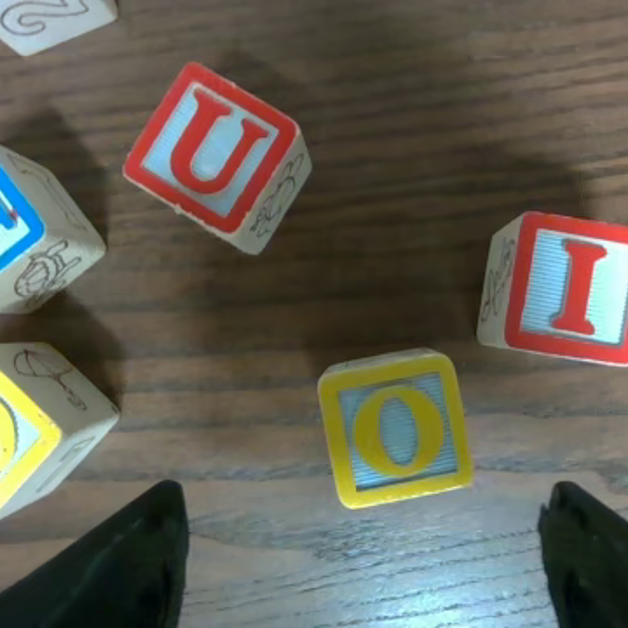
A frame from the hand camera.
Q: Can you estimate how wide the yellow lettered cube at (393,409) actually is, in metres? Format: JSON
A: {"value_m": 0.03}
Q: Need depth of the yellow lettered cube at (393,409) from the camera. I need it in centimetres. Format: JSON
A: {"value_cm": 12}
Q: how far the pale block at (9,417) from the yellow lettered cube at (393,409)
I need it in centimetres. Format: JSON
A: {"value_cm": 8}
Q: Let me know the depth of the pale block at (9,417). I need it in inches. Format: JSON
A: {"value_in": 5}
